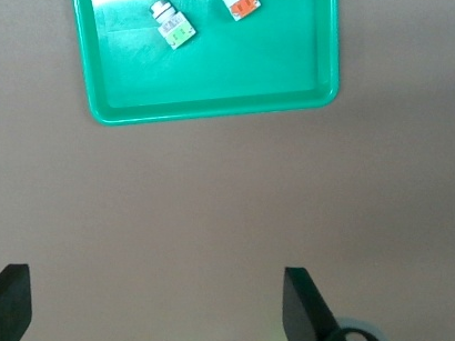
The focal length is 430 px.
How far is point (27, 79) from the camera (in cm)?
60.7
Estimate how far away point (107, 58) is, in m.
0.597
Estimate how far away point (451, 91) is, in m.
0.590
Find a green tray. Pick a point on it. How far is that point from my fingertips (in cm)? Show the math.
Where the fingertips would meet: at (157, 293), depth: about 16.4 cm
Green tray: at (273, 59), depth: about 58.8 cm
Ahead = object depth - fingertip depth = 58.8 - 16.4 = 42.4 cm
Right of the fingertips: about 13.2 cm
Down from the fingertips: about -15.9 cm
Straight-line distance = sqrt(ahead^2 + right^2 + down^2) = sqrt(42.4^2 + 13.2^2 + (-15.9)^2) = 47.2 cm
